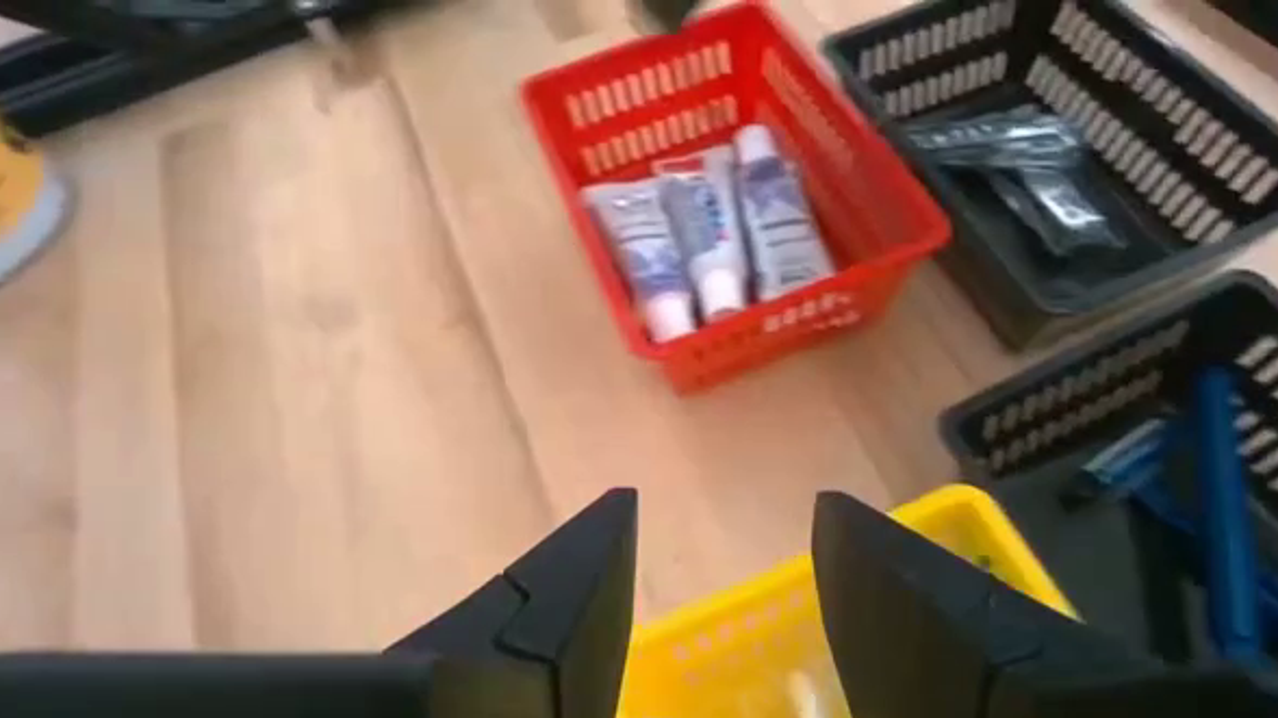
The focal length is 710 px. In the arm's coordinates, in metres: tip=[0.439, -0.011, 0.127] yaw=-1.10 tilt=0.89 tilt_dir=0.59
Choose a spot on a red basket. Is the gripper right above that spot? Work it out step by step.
Red basket: pixel (721, 218)
Where the gripper would land: (765, 641)
Gap right in the image ~ -0.008 m
Gap up in the image ~ 0.174 m
Image right, in the arm's axes = (cos(yaw), sin(yaw)) = (cos(-1.10), sin(-1.10)) = (0.454, -0.891)
Image up, in the arm's axes = (-sin(yaw), cos(yaw)) = (0.891, 0.454)
Move = gap right * image right + gap up * image up = -0.008 * (0.454, -0.891) + 0.174 * (0.891, 0.454) = (0.151, 0.086) m
New position = tip + move = (0.439, -0.011) + (0.151, 0.086) = (0.590, 0.075) m
Length of the move = sqrt(0.151**2 + 0.086**2) = 0.174 m
Lined up (within 0.02 m)? 0.174 >= 0.02, so no
